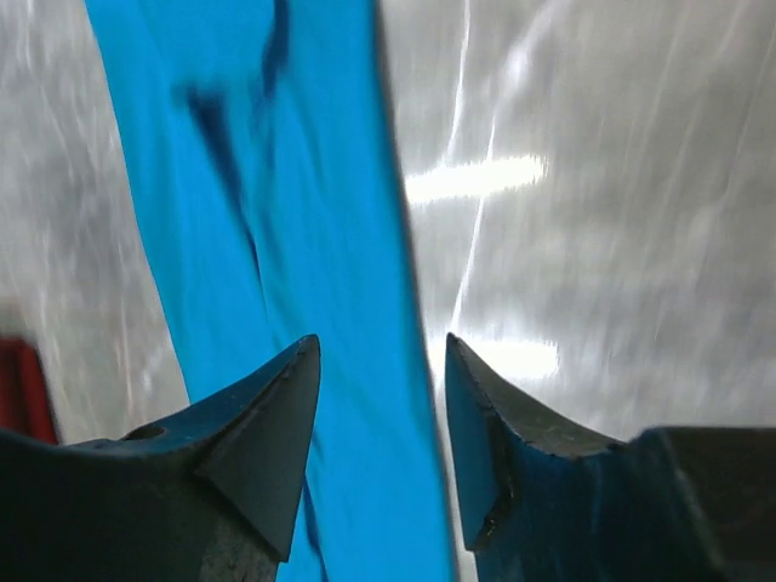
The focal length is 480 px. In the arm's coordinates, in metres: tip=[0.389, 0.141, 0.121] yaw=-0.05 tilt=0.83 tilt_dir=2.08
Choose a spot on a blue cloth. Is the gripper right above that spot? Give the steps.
Blue cloth: at (249, 106)
Spot straight below the gripper: (499, 288)
Gap right in the picture ≈ -0.155 m
Gap up in the picture ≈ 0.099 m
Picture right, in the arm's axes = (cos(yaw), sin(yaw)) = (cos(-0.05), sin(-0.05)) = (0.999, -0.050)
Picture up, in the arm's axes = (-sin(yaw), cos(yaw)) = (0.050, 0.999)
Move = gap right × picture right + gap up × picture up = -0.155 × (0.999, -0.050) + 0.099 × (0.050, 0.999) = (-0.150, 0.107) m
Target = tip + move = (0.389, 0.141) + (-0.150, 0.107) = (0.239, 0.248) m
Length of the move = √((-0.150)² + 0.107²) = 0.184 m
Lined up (within 0.02 m)? 0.184 ≥ 0.02, so no
